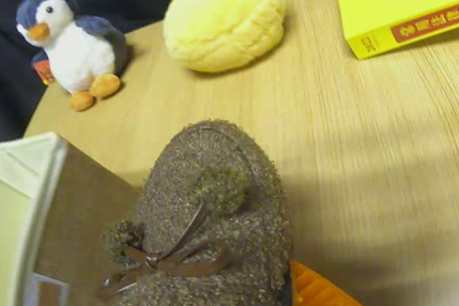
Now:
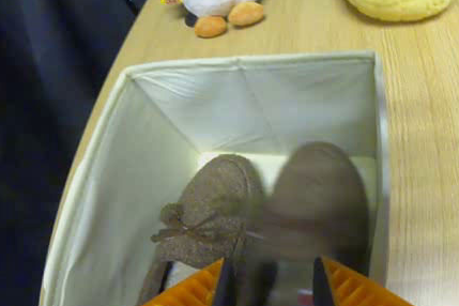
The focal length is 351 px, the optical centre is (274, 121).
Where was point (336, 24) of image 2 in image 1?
[176, 82]
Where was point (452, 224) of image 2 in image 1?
hidden
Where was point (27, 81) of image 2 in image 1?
out of view
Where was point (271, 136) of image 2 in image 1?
hidden
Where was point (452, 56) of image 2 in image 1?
[272, 97]
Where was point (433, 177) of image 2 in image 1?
hidden
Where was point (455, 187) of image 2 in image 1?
hidden
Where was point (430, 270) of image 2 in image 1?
out of view
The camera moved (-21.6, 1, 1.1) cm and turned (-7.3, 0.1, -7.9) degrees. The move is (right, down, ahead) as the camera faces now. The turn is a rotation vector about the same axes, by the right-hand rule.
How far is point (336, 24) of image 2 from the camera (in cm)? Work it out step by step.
Same point in image 1: (176, 82)
Lens distortion: too large to triangulate
Estimated depth ≈ 46.7 cm
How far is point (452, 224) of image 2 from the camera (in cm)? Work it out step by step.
Same point in image 1: hidden, so can't triangulate
Estimated depth ≈ 28.9 cm
